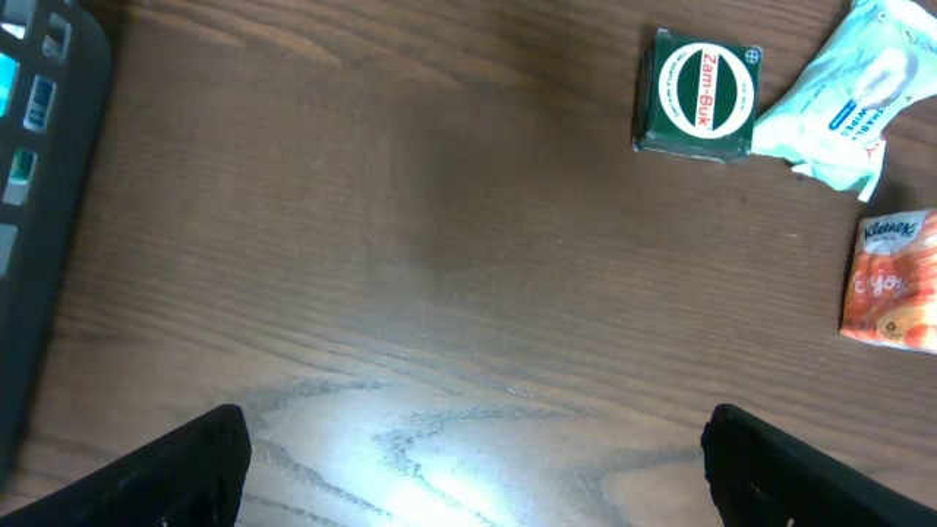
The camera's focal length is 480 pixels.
sideways move needed to align with the green tin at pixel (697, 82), in centimeters? Tell me briefly.
Answer:
Best guess: 12.6 cm to the right.
What's the range from the camera to the green tin, in centimeters? Tell me briefly.
Answer:
Roughly 26.5 cm.
From what the wrist cam shows, up or down to be dead-on the green tin? Tell me briefly.
Answer:
Up, as the camera sees it.
